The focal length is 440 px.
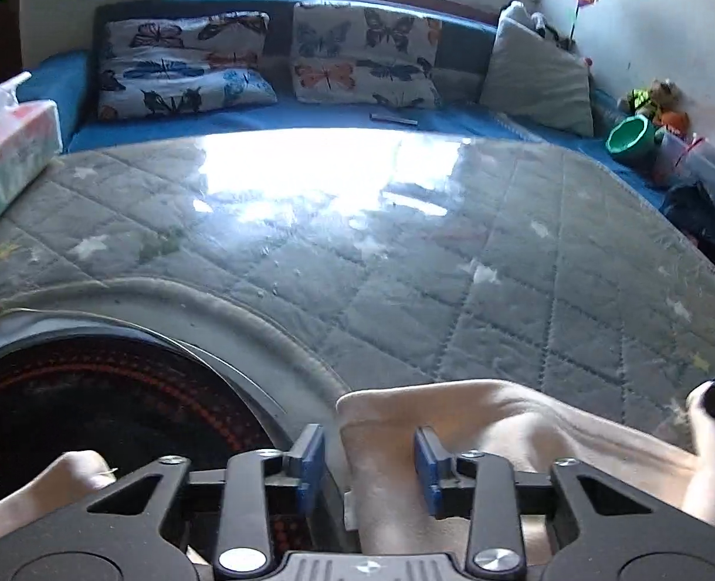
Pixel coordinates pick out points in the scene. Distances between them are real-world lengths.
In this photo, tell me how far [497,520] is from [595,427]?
13.5cm

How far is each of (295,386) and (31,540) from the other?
141mm

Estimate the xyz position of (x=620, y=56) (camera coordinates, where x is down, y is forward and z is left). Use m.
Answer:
(-1.383, 1.907, -1.469)

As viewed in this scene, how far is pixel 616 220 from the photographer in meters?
0.40

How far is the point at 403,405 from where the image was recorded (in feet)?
0.53

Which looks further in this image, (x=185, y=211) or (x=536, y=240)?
(x=536, y=240)

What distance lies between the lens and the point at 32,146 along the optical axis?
271mm

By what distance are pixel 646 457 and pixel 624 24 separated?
2.68 m

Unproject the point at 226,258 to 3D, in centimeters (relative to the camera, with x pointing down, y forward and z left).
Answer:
(-2.0, 24.7, 7.6)

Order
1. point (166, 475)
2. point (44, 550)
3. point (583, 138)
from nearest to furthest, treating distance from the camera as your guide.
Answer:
point (44, 550) < point (166, 475) < point (583, 138)

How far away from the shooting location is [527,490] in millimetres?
85

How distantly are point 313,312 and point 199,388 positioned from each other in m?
0.07

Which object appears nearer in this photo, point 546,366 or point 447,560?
point 447,560

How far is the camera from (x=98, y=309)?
0.20 m

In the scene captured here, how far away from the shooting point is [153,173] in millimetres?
310

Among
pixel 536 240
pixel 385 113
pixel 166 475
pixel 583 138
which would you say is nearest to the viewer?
pixel 166 475

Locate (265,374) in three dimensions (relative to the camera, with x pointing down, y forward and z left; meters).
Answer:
(0.037, 0.192, 0.042)

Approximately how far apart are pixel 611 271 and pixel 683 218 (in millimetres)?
1283

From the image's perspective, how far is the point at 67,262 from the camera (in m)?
0.23

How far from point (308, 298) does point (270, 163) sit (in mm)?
162

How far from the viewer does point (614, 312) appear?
273mm

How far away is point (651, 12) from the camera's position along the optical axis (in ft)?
5.26

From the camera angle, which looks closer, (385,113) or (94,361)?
(94,361)
